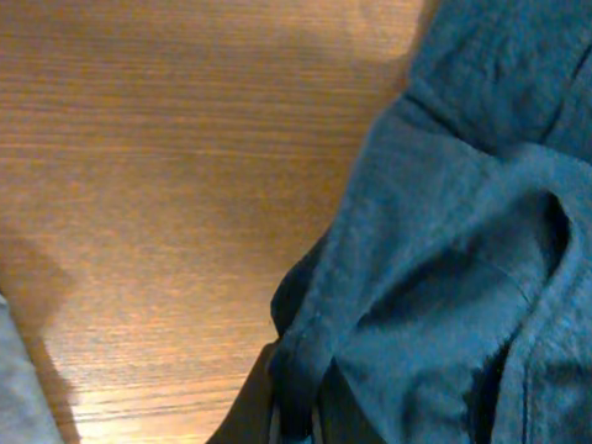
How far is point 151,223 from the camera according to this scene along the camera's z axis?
250 millimetres

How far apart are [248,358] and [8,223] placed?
16.8 cm

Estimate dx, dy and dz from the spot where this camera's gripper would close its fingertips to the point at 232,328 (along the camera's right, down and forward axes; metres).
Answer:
(-0.041, 0.035, 0.164)

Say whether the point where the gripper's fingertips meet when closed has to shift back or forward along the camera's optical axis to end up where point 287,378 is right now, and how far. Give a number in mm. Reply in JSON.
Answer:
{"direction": "back", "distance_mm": 18}

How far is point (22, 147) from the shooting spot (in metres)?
0.240

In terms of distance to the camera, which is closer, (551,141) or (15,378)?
(15,378)

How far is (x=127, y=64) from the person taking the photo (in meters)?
0.244

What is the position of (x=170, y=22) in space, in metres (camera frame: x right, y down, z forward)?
(-0.077, -0.122, 0.246)

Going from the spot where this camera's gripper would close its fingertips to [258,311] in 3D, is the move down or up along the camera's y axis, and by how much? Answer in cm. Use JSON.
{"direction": "down", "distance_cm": 2.4}

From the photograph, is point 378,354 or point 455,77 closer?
point 378,354

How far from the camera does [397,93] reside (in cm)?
26.3

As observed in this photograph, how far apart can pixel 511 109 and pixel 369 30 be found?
0.362ft

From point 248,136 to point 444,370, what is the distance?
0.638 ft

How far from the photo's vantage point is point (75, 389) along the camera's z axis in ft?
0.821

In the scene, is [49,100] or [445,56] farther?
[445,56]

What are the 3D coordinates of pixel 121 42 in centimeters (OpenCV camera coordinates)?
(-10.6, -10.9, 24.3)

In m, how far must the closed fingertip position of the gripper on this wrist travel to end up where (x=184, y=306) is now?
0.176

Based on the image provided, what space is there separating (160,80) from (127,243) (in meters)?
0.103

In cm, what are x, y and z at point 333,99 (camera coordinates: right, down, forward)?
(2.4, -7.9, 25.8)

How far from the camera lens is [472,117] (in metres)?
0.268

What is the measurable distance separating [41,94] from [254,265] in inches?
6.49

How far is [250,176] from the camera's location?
255mm

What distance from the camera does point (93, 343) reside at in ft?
0.821

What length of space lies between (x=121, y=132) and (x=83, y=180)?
37mm

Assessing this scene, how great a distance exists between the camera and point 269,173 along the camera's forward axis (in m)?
0.256
